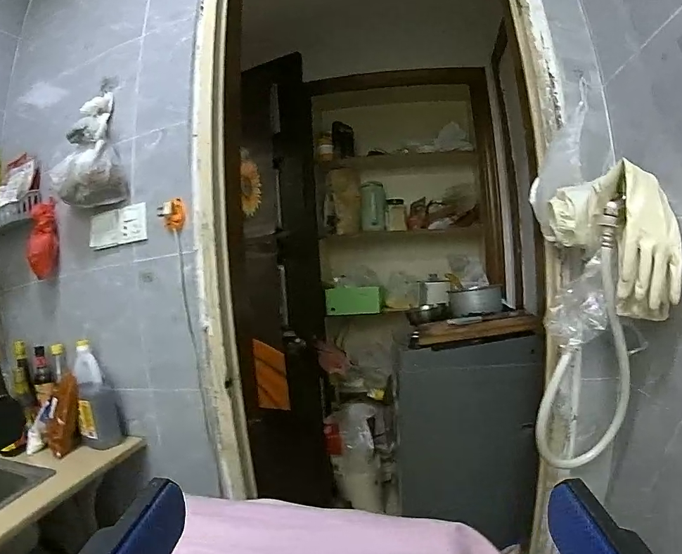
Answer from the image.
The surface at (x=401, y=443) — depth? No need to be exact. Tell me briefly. The surface at (x=401, y=443) lies at roughly 114 cm from the camera.
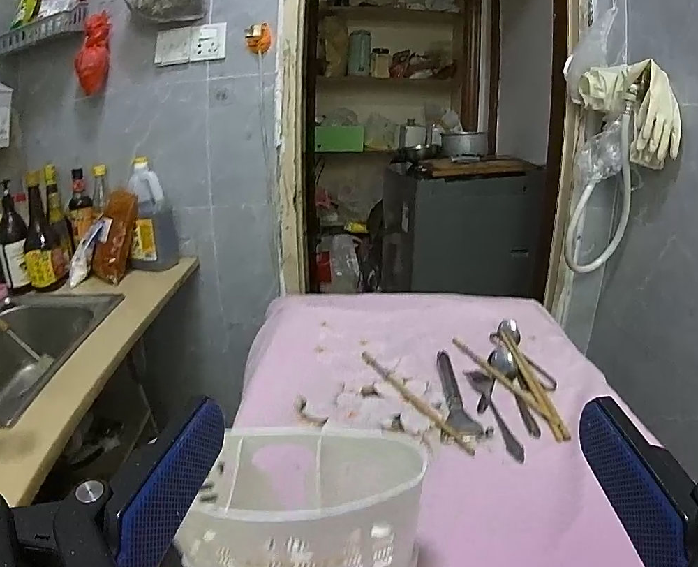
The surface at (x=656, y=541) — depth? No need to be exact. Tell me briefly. The surface at (x=656, y=541) lies at roughly 6 cm from the camera.
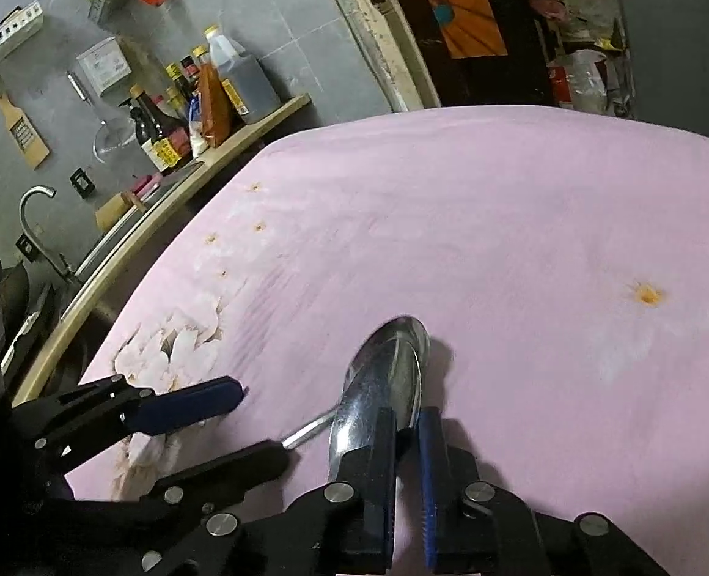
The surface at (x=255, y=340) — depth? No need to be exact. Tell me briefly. The surface at (x=255, y=340) lies at roughly 20 cm from the camera.
